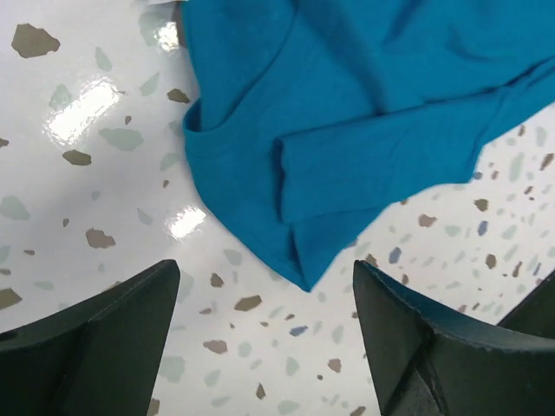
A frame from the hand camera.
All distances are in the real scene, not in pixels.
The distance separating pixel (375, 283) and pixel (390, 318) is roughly 0.017 m.
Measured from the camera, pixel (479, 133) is 0.262 m away.
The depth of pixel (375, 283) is 0.115 m.
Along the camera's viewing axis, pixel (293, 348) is 0.289 m out.
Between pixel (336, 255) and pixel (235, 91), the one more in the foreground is pixel (235, 91).
